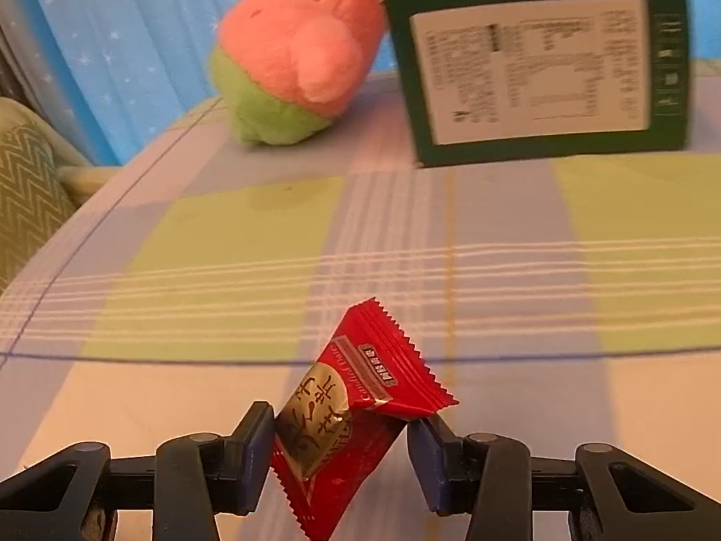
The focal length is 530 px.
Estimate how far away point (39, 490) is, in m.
0.073
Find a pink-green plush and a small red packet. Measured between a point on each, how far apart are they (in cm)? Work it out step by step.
Pink-green plush: at (298, 43), depth ≈ 37.5 cm
Small red packet: at (368, 381), depth ≈ 13.1 cm
Difference across the image ≈ 21.7 cm
Depth difference = 37.5 − 13.1 = 24.4 cm
Straight-line distance = √(difference across the image² + depth difference²) = √(21.7² + 24.4²) = 32.7 cm
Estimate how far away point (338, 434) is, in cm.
12.9
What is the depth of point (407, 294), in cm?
27.0
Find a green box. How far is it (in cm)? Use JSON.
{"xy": [539, 55], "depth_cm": 29.3}
